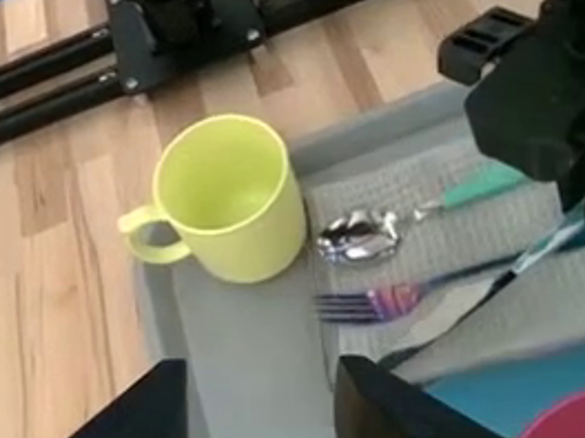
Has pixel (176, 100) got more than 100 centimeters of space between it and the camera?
no

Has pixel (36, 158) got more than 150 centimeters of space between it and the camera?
no

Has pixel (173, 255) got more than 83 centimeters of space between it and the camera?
no

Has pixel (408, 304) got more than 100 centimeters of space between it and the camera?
no

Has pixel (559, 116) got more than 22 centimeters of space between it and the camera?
yes

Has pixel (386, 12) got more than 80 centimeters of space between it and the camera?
no

